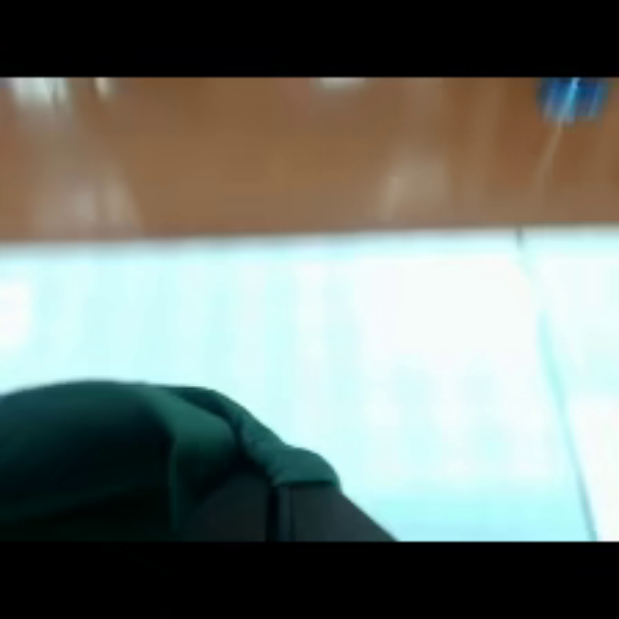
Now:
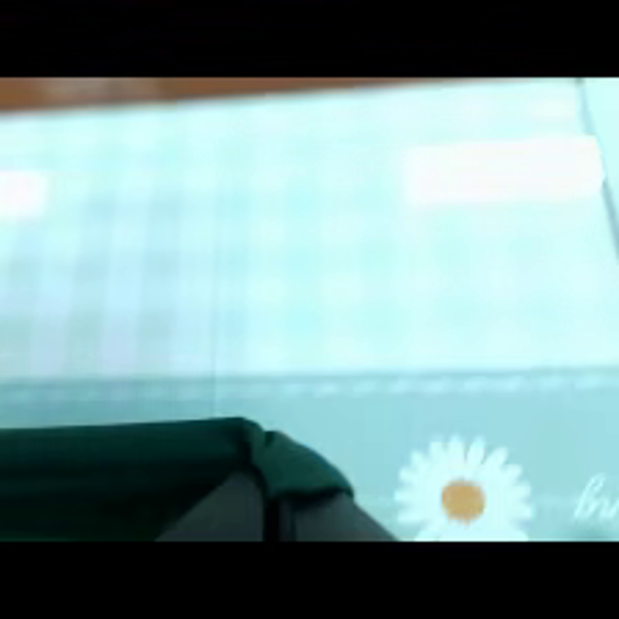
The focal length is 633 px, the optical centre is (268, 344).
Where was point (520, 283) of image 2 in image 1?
[474, 434]
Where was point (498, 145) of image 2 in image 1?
[451, 315]
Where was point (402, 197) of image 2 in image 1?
[369, 355]
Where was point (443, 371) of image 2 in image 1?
[408, 512]
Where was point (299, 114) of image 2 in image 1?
[281, 282]
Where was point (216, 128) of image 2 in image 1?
[209, 290]
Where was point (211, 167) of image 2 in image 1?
[203, 322]
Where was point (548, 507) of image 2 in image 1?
out of view
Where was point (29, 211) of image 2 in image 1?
[36, 354]
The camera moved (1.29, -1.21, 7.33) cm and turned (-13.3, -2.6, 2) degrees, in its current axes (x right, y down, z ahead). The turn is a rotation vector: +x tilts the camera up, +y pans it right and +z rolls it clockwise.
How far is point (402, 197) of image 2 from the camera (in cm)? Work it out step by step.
Same point in image 1: (369, 355)
Lens distortion: small
With the camera's turn undone = (369, 355) rotated by (13.3, 2.6, -2) degrees = (399, 201)
Parallax in y = 201 - 197 = 4 px, too small to triangulate
Depth by eye ≈ 68.5 cm
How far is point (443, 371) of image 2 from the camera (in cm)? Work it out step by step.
Same point in image 1: (408, 512)
Lens distortion: small
With the camera's turn undone = (408, 512) rotated by (13.3, 2.6, -2) degrees = (437, 357)
Parallax in y = 357 - 371 = -14 px
Pixels from centre = 357 - 344 = 13 px
Depth = (focal length * move down - pixels from centre * move ahead) / parallax = (633 * (-1.21) - 13 * 7.33) / (-14) = (-765.93 - 95.29) / (-14) = -861.22 / (-14) = 61.5 cm
